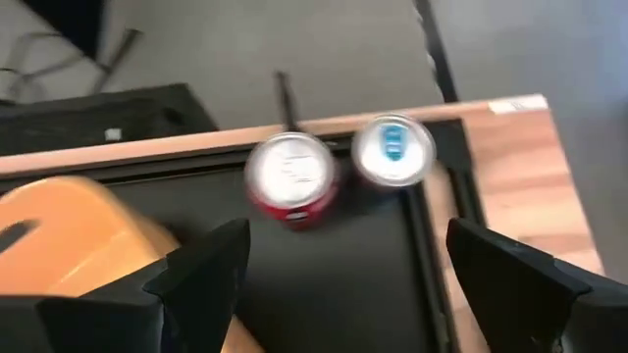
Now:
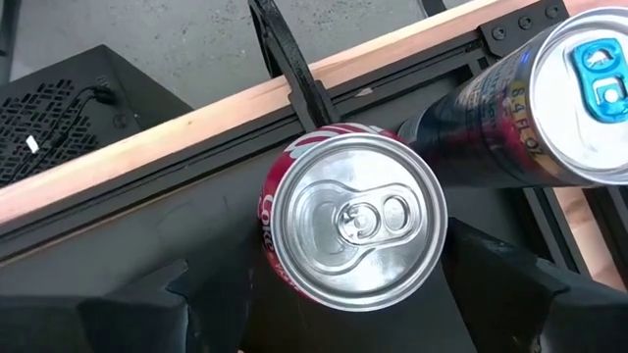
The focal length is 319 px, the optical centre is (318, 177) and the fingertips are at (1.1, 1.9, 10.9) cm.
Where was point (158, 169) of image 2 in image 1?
[194, 155]
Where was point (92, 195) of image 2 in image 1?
[146, 160]
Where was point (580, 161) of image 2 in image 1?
[384, 176]
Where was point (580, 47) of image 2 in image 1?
[384, 129]
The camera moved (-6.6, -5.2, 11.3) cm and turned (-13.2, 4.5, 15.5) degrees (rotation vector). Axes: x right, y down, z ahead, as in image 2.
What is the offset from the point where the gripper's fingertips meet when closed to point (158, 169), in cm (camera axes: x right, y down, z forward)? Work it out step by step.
Match in image 1: (194, 155)
Lens distortion: small
Corrected for the turn = (194, 155) rotated by (13.2, -4.5, -15.5) degrees = (148, 118)
Disparity in y = 118 − 169 = -51 px
Pixels from centre = 118 − 177 = -59 px
Depth = (focal length × move down − pixels from centre × move ahead) ÷ disparity = (319 × (-5.2) − (-59) × 11.3) ÷ (-51) = (-1658.8 − (-666.7)) ÷ (-51) = -992.1 ÷ (-51) = 19.5 cm
Right of the camera = (x − centre x) × depth ÷ focal length = (158 − 318) × 19.5 ÷ 319 = -9.8 cm
Down from the camera = (y − centre y) × depth ÷ focal length = (169 − 177) × 19.5 ÷ 319 = -0.5 cm
Offset = (right, down, depth) − fingertips = (-9.8, -0.5, 19.5) − (1.1, 1.9, 10.9) = (-10.9, -2.4, 8.6) cm
If I closed now, would that point be between the fingertips? no
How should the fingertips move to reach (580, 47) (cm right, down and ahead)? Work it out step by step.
Match in image 1: (384, 129)
Lens distortion: small
Corrected for the turn = (384, 129) rotated by (13.2, -4.5, -15.5) degrees = (336, 38)
Disparity in x = 336 − 580 = -244 px
Pixels from centre = 336 − 318 = 18 px
Depth = (focal length × move right − pixels from centre × move ahead) ÷ disparity = (319 × (-6.6) − 18 × 11.3) ÷ (-244) = (-2105.4 − 203.4) ÷ (-244) = -2308.8 ÷ (-244) = 9.5 cm
Right of the camera = (x − centre x) × depth ÷ focal length = (580 − 318) × 9.5 ÷ 319 = 7.8 cm
Down from the camera = (y − centre y) × depth ÷ focal length = (47 − 177) × 9.5 ÷ 319 = -3.9 cm
Offset = (right, down, depth) − fingertips = (7.8, -3.9, 9.5) − (1.1, 1.9, 10.9) = (6.7, -5.8, -1.4) cm
If I closed now, would that point be between the fingertips? no
